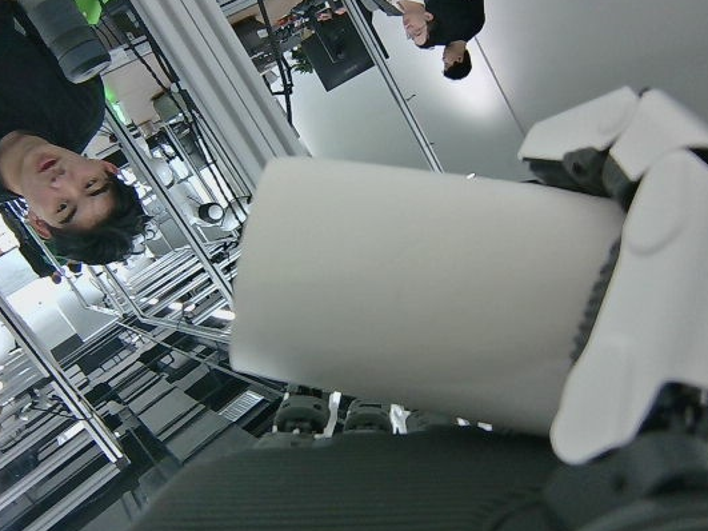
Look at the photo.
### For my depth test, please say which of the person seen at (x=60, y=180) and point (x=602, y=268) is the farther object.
Looks like the person seen at (x=60, y=180).

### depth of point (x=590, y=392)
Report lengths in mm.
Its depth is about 87 mm.

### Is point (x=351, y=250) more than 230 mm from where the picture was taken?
No.

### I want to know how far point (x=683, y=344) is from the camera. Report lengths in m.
About 0.082 m from the camera.

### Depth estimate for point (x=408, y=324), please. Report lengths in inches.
Its depth is about 4.6 in.

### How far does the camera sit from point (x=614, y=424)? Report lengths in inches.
Somewhere near 3.2 in.

